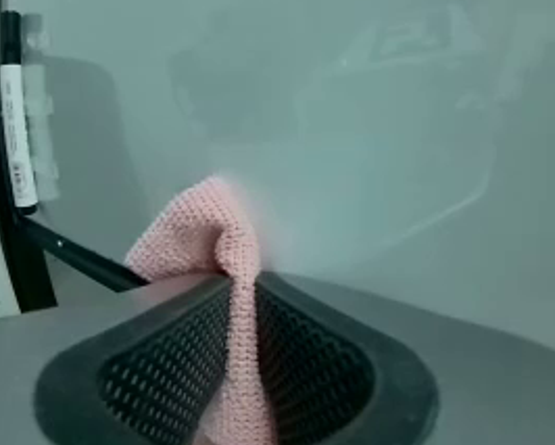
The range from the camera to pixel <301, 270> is 12.5cm.
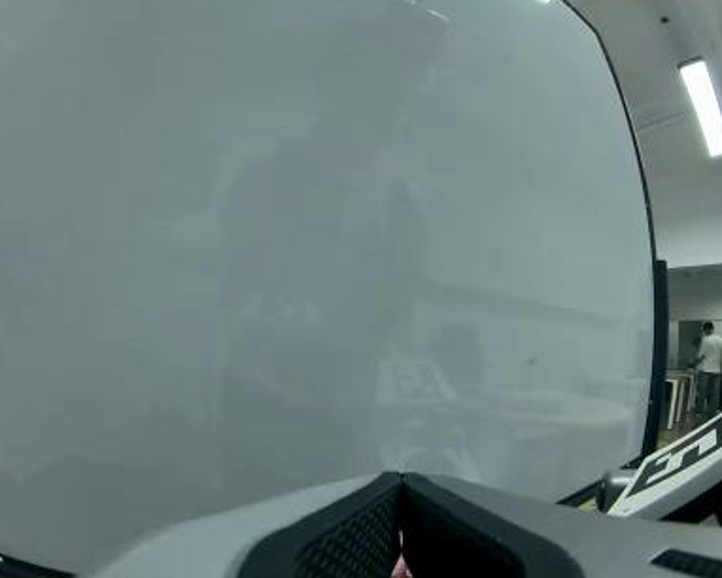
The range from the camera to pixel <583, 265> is 24.9cm.
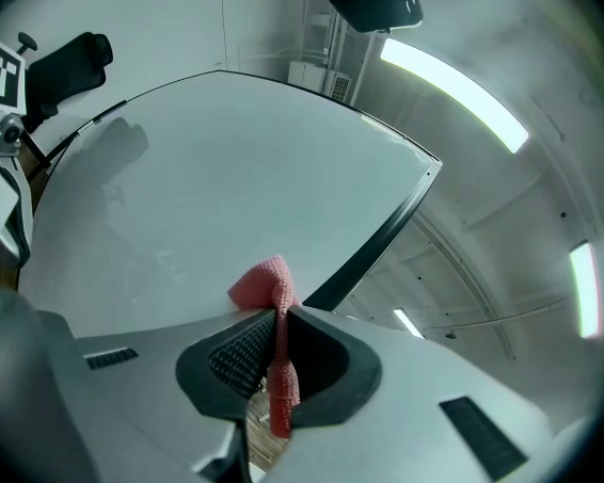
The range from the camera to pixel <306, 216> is 16.4cm.
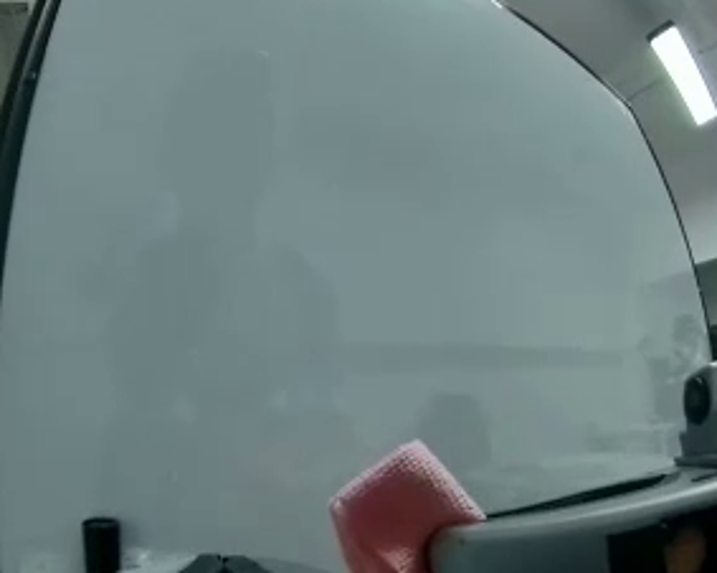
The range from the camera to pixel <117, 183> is 18.9cm.
